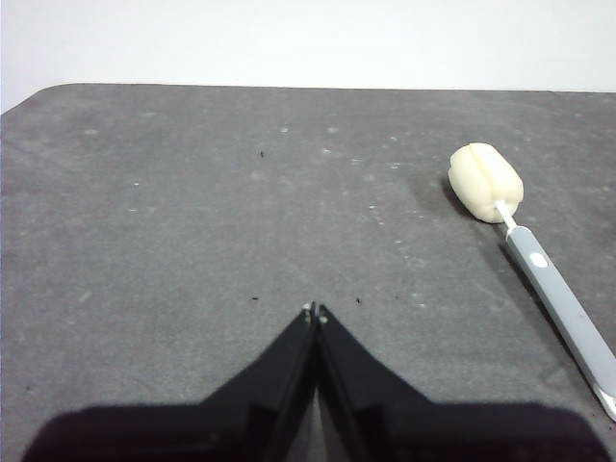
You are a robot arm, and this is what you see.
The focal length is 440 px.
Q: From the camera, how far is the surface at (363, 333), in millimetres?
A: approx. 284 millimetres
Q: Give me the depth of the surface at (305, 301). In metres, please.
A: approx. 0.307 metres
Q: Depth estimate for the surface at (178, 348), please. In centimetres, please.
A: approx. 26.8 centimetres
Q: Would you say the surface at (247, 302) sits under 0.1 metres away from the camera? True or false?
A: false
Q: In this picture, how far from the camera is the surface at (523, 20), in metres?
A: approx. 0.697 metres
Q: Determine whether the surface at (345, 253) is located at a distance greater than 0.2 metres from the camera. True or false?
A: true
